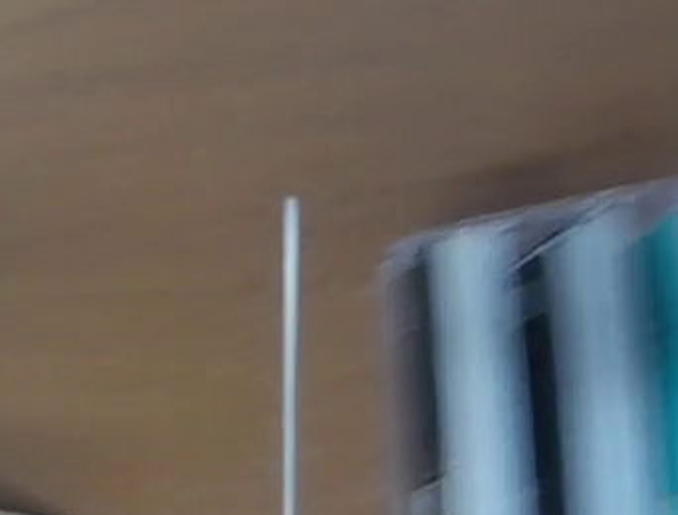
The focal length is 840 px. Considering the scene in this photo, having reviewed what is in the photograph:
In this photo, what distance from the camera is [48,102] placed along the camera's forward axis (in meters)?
0.381

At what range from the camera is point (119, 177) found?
353 millimetres

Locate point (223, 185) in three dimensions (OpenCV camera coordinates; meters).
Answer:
(-0.046, -0.029, 0.334)

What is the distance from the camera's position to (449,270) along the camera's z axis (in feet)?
0.788

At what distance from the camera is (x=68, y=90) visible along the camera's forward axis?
378mm

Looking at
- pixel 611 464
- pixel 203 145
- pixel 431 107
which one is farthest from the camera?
pixel 203 145

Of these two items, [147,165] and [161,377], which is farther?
[147,165]

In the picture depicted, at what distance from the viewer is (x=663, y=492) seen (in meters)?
0.191

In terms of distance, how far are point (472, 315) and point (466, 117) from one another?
0.101m

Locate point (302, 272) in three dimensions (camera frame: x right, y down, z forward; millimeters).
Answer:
(-14, 6, 313)

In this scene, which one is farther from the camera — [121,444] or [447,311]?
[121,444]

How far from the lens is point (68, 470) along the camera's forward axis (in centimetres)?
32.4

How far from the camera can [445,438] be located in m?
0.230

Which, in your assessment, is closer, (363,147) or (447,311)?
(447,311)

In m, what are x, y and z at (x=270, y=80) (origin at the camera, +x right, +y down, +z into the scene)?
(-0.028, -0.073, 0.341)

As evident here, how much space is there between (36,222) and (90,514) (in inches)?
5.25

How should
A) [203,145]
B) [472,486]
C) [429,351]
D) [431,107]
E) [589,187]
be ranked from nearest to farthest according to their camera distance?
1. [472,486]
2. [429,351]
3. [589,187]
4. [431,107]
5. [203,145]

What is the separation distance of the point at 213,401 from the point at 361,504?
7.0 cm

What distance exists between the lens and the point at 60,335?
342 mm

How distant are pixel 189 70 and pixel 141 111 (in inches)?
1.09

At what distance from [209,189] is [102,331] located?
0.240ft

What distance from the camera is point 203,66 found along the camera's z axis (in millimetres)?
355

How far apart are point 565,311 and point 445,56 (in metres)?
0.138
